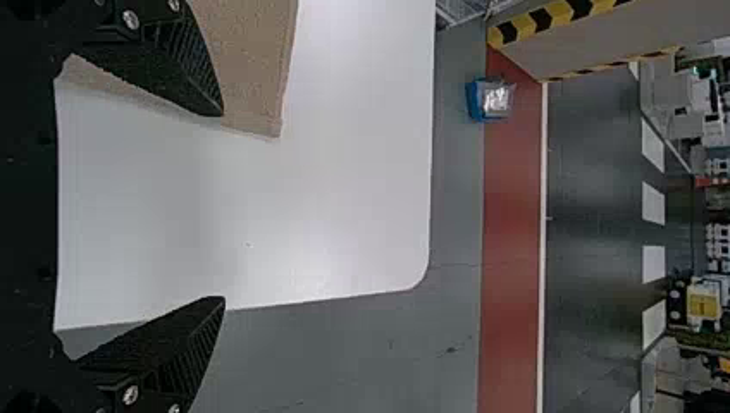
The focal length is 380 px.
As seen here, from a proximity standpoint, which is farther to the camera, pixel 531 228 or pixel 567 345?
pixel 567 345

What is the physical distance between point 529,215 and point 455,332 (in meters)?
1.115

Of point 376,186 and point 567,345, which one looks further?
point 567,345

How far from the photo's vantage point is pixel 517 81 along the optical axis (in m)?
2.506

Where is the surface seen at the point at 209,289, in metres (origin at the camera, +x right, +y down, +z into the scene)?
(-0.115, 0.061, 0.265)

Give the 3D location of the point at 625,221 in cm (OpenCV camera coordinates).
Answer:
(319.5, 20.2, 464.2)

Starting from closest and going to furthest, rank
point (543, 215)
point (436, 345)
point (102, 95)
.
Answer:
1. point (102, 95)
2. point (436, 345)
3. point (543, 215)

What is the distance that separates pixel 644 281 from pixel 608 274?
202.5 cm

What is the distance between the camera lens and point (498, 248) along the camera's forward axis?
226.2 centimetres

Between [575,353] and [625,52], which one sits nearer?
[625,52]

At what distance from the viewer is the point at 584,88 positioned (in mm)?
3601

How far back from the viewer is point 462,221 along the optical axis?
6.470 feet

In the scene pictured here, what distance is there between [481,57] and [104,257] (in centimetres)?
228.2

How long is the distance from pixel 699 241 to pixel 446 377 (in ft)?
37.506

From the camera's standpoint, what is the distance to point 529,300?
2.561 meters

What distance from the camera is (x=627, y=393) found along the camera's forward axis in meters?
4.461

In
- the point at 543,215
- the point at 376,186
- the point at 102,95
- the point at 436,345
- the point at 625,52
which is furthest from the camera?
the point at 543,215

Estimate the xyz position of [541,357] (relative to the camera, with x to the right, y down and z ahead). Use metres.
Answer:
(1.242, 1.108, 2.701)

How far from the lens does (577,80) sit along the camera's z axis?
3436 millimetres

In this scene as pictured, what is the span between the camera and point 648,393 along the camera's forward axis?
16.465 ft

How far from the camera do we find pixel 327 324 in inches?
52.75

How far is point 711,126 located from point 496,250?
30.549 ft

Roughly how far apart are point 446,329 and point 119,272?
1.812 m
